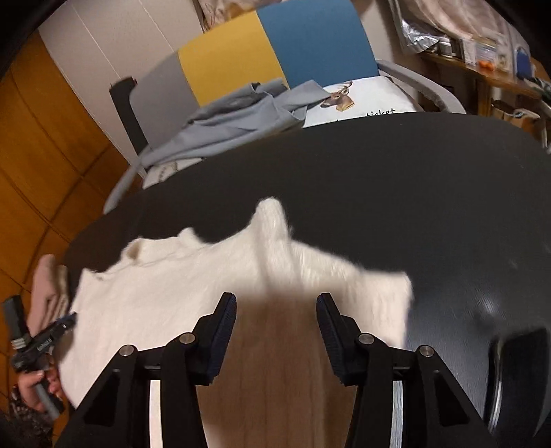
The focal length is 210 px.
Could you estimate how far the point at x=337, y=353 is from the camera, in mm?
71
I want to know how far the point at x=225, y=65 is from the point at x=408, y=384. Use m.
0.971
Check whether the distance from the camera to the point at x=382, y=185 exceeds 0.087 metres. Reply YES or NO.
YES.
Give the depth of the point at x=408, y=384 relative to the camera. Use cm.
5.5
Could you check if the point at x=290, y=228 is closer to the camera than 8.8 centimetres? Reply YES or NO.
NO.
